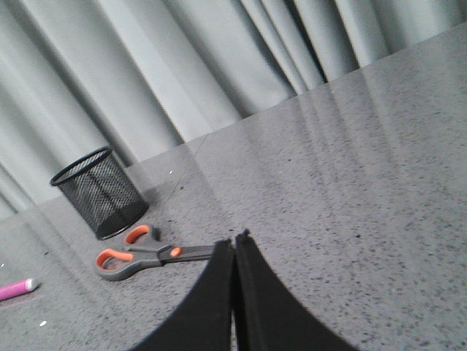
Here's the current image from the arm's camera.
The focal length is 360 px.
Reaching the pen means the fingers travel 0.270 m to the left, 0.226 m down and 0.270 m forward.
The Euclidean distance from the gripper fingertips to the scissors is 0.271 m.
